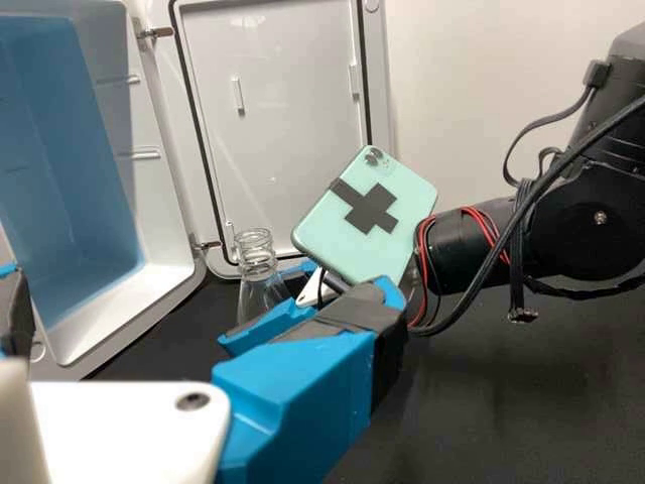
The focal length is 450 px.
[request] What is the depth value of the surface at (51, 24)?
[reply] Maybe 50.5 cm.
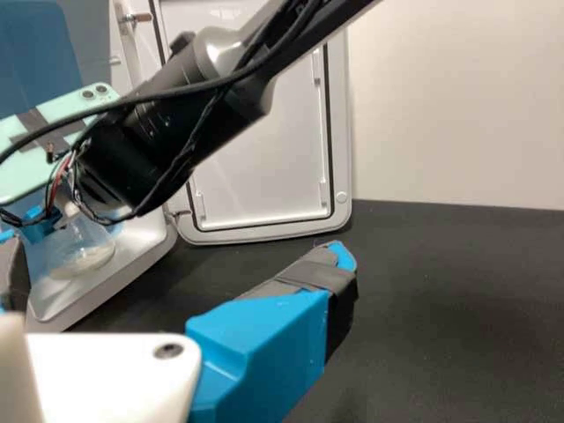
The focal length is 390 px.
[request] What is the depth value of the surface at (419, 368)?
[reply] Maybe 34.3 cm.
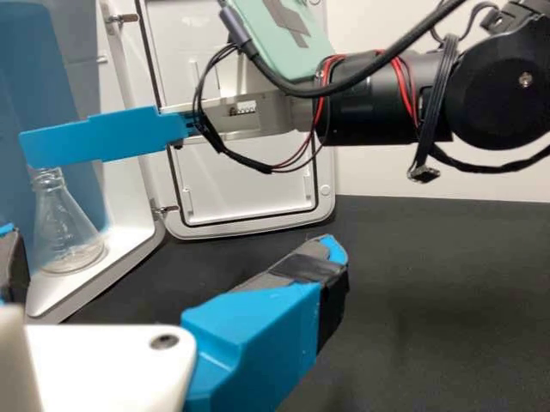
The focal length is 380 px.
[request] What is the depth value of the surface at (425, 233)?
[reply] Maybe 54.2 cm.
